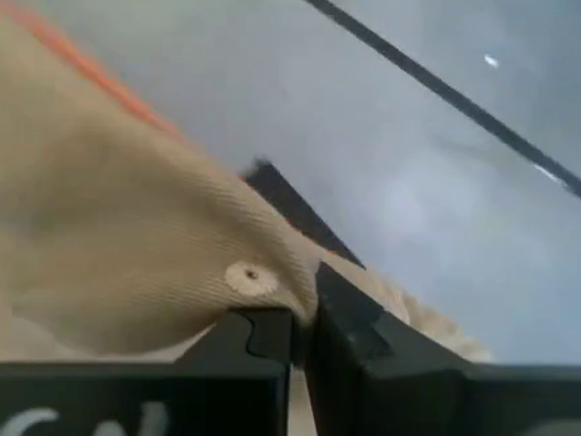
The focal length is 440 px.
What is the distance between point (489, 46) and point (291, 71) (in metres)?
0.881

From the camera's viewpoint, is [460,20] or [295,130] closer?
[295,130]

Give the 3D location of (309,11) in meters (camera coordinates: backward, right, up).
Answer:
(-1.681, 0.069, 0.795)

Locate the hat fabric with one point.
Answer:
(109, 246)

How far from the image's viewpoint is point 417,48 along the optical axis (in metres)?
1.748

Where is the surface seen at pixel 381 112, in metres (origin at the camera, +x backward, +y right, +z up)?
(-1.570, 0.316, 0.373)

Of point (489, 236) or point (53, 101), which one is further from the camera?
point (489, 236)

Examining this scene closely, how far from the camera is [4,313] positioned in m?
0.150

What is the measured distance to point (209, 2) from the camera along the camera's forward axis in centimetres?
157.7

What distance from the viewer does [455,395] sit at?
0.040 m

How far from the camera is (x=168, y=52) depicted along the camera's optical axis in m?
1.449

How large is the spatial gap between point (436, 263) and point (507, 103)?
2.559 feet

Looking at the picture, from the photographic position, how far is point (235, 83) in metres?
1.464

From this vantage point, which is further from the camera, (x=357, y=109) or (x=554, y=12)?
(x=554, y=12)

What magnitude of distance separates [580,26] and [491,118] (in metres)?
0.793

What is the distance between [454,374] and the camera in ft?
0.134

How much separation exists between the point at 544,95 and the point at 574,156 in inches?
10.75

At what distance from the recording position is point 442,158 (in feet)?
5.103
